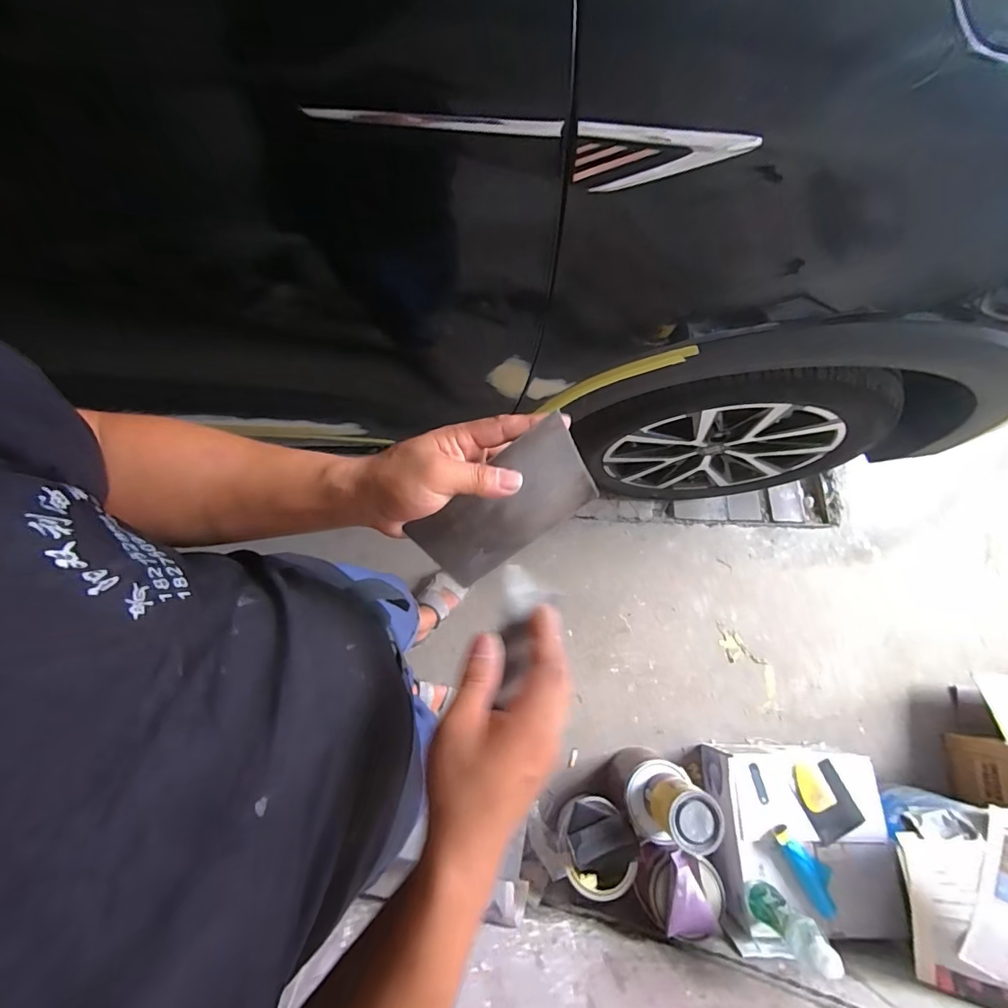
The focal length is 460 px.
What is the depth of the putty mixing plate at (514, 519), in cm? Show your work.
Opposite edges: (433, 562), (578, 450)
Physical span ≈ 13.4 cm
Span in pixels = √((578 - 433)² + (562 - 450)²) = 183 px
Depth = focal length · physical span / span in pixels = 460 · 13.4 / 183 = 33.7 cm
